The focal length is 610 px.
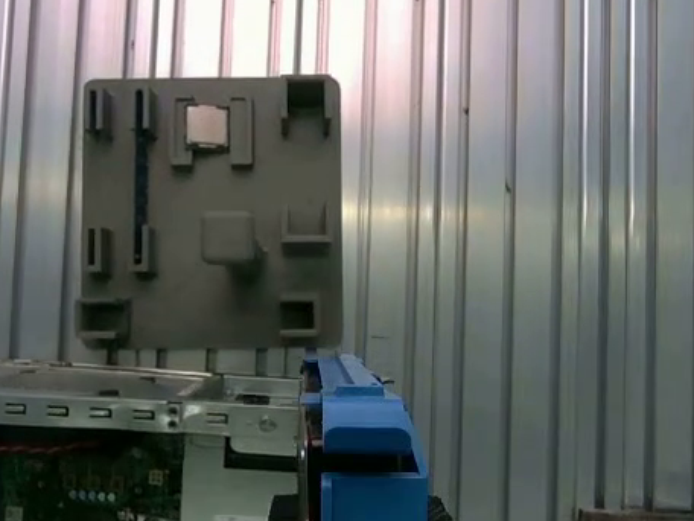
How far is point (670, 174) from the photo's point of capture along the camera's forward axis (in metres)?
0.52

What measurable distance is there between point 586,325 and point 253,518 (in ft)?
1.05

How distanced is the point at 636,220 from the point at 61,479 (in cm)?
50.6

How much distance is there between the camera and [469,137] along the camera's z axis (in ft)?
1.68

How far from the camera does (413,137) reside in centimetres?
51.3

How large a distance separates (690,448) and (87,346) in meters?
0.50

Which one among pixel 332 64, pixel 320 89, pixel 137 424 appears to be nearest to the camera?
pixel 137 424

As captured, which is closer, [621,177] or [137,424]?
[137,424]

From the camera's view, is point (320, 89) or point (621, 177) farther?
point (621, 177)

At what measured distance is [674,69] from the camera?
53.3 centimetres

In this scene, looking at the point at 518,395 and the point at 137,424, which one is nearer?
the point at 137,424

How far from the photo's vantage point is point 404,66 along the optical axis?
51.4cm

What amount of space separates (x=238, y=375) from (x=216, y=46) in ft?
0.89

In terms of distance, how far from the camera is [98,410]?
11.85 inches

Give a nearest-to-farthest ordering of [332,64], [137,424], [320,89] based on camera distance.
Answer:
[137,424], [320,89], [332,64]

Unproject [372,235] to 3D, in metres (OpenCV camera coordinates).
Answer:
(0.020, -0.020, 0.497)

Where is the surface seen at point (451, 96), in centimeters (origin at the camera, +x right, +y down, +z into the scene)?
(8.6, -13.5, 51.4)

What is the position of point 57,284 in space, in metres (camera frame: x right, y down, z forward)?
(-0.235, 0.019, 0.475)

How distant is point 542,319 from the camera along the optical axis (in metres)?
0.50

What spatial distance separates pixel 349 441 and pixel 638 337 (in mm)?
457

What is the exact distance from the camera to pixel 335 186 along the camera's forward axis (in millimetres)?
492

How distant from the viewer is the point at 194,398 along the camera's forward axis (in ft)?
1.06

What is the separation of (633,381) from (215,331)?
34.3 centimetres
